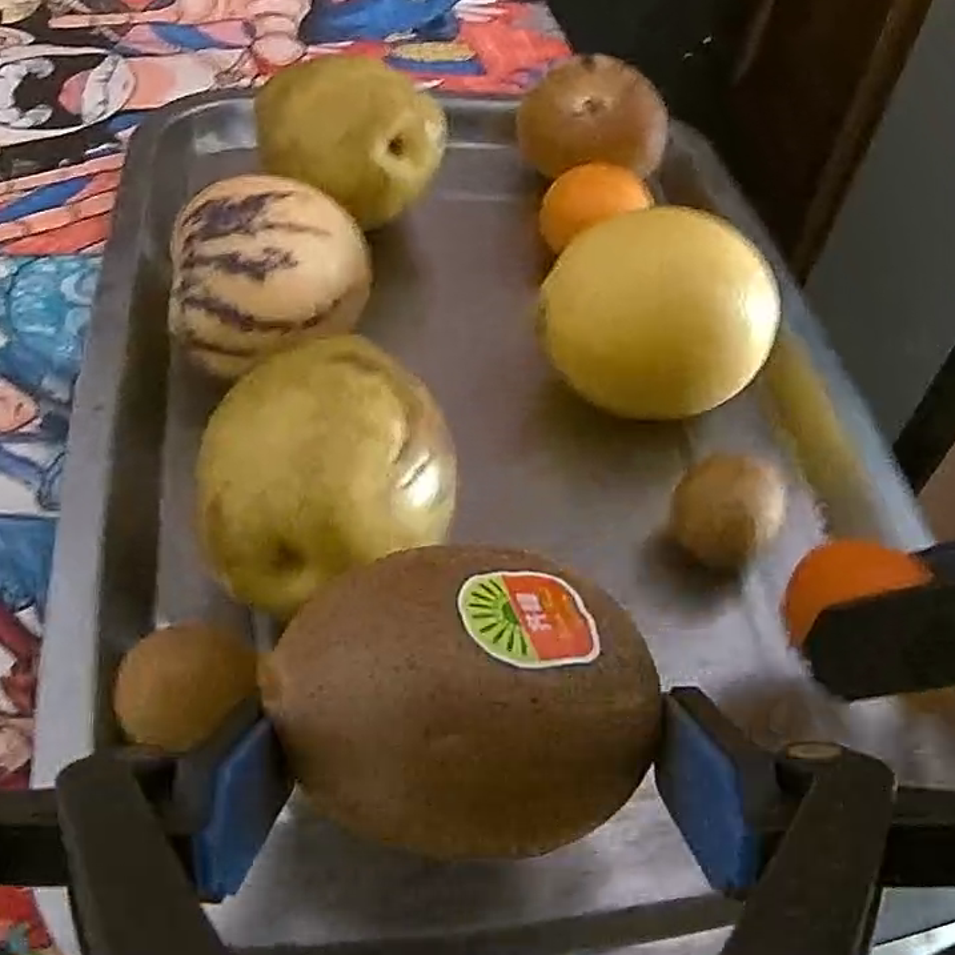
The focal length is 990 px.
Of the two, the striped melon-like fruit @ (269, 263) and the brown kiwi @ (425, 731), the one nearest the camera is the brown kiwi.
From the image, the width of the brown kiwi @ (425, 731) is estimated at six centimetres.
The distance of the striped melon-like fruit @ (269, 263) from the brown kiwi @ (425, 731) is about thirteen centimetres.
